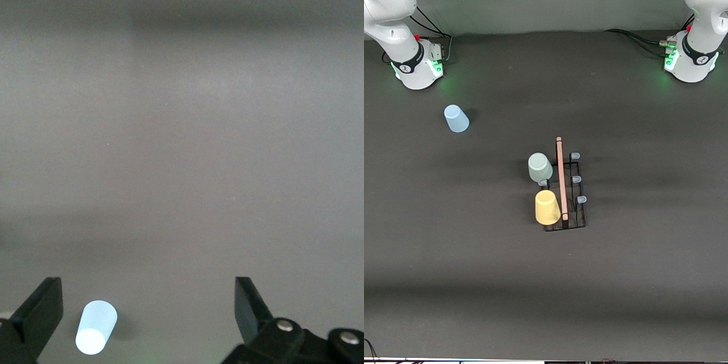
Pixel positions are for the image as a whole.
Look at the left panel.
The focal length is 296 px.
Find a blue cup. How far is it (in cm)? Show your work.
Pixel: (97, 327)
Edge pixels: (80, 322), (111, 333)
Apparent size = √((111 − 80)² + (333 − 322)²) = 33 px
Real size ≈ 6.7 cm
Depth = focal length × real size ÷ apparent size = 296 × 6.7 ÷ 33 = 60.1 cm
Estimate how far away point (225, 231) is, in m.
0.60
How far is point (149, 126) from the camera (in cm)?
56.4
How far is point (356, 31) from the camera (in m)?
0.53
